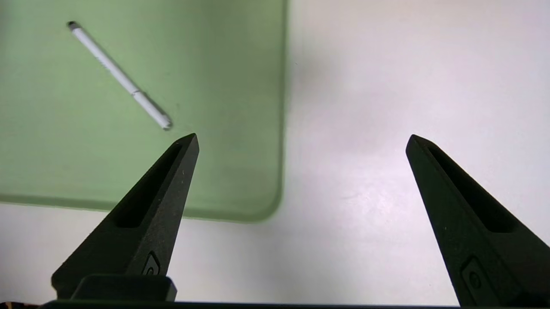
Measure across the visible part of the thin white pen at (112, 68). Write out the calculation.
True size ≈ 14.0 cm
Opposite edges: (68, 22), (169, 127)
Size in pixels = √((169 − 68)² + (127 − 22)²) = 146 px
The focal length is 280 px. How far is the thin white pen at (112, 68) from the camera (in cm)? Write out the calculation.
Depth = focal length × true size ÷ size in pixels = 280 × 14.0 ÷ 146 = 26.8 cm
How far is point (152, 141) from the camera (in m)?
0.287
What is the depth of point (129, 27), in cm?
26.8
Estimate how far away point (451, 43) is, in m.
0.245
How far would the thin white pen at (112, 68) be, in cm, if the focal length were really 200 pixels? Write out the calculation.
Depth = focal length × true size ÷ size in pixels = 200 × 14.0 ÷ 146 = 19.2 cm
